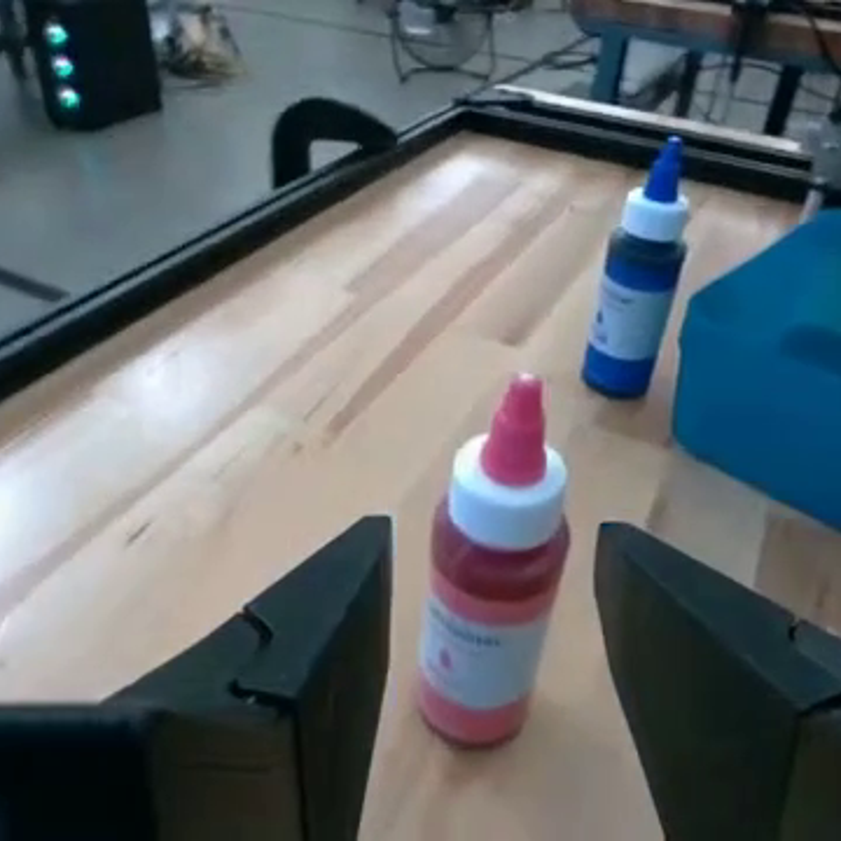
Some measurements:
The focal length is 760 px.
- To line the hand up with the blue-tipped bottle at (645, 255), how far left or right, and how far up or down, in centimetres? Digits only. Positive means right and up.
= 7.8, 1.3
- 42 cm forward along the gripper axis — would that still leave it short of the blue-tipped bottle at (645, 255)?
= nope
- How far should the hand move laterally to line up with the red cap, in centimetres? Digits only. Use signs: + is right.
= 0.6
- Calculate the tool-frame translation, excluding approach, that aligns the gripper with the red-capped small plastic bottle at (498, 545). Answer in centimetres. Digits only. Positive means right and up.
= 0.3, -3.0
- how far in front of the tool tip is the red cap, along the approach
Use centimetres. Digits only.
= 5.8
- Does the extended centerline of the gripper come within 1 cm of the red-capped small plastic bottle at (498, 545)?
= nope
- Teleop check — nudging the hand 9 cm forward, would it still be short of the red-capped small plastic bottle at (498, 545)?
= nope
